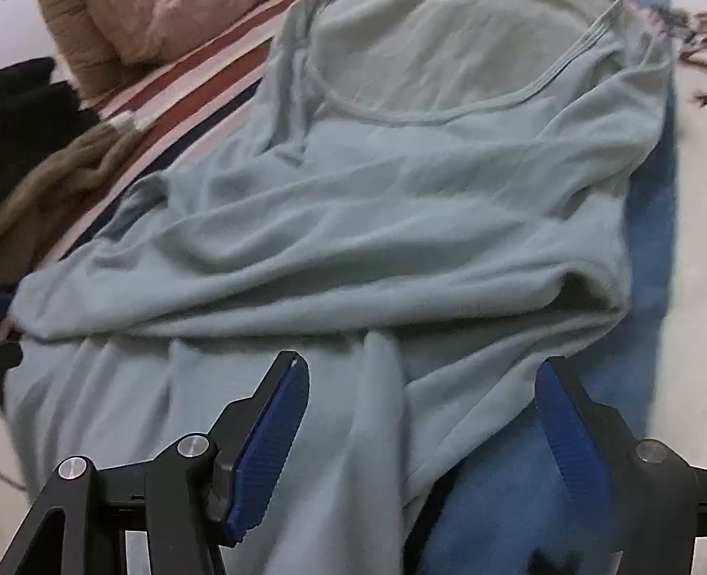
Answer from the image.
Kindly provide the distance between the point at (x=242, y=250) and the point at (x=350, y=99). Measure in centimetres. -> 17.8 centimetres.
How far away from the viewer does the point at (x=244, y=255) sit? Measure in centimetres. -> 21.5 centimetres.
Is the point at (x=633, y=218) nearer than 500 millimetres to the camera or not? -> Yes.
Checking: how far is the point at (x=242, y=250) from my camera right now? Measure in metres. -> 0.215 metres.
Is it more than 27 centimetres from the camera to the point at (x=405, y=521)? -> No.
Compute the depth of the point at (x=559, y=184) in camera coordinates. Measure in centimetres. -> 19.1 centimetres.
